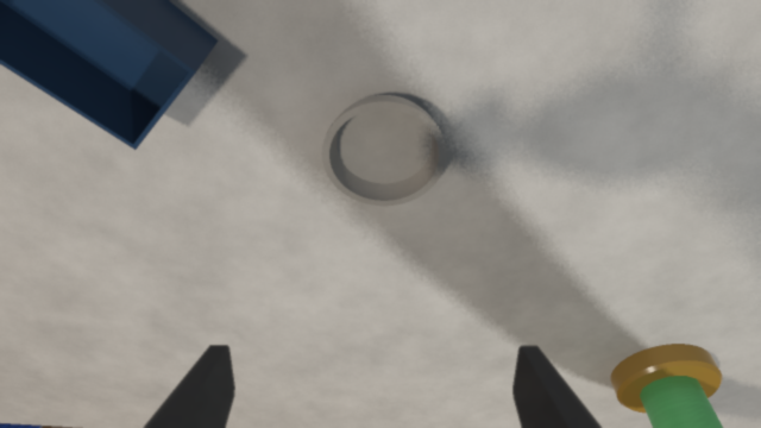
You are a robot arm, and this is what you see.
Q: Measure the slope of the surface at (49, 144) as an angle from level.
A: 0 deg.
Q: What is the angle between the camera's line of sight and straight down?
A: 41 deg.
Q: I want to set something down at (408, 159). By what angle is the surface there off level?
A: 0 deg.
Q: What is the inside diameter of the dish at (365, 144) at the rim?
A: 6cm.
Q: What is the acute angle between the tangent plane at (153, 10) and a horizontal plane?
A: 90 deg.
